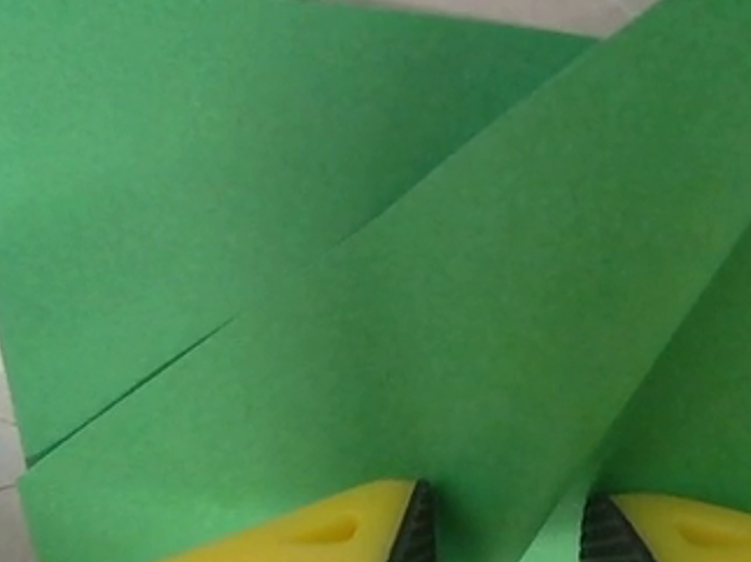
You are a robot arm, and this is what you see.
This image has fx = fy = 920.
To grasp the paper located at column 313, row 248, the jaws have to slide left.
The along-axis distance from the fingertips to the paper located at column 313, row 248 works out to 0.006 m.
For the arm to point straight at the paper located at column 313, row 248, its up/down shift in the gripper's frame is 0.029 m up.
